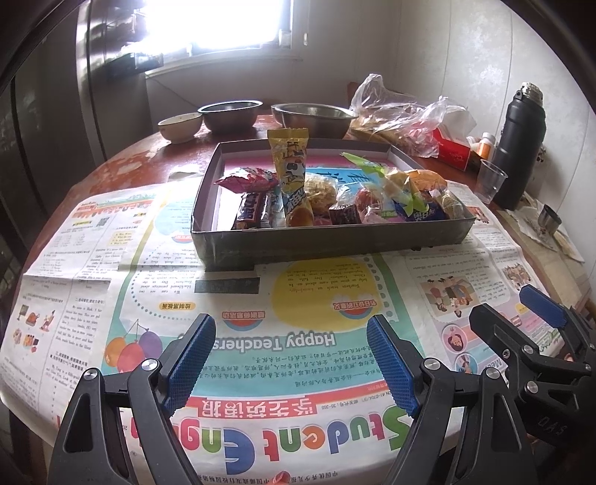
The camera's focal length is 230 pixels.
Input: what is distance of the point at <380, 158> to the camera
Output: 37.0 centimetres
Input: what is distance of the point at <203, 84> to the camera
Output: 96.7 centimetres
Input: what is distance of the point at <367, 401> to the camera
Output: 11.9 centimetres
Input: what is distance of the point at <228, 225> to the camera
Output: 21.5 centimetres
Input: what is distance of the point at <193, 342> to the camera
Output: 8.6 centimetres
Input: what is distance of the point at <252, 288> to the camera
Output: 17.6 centimetres
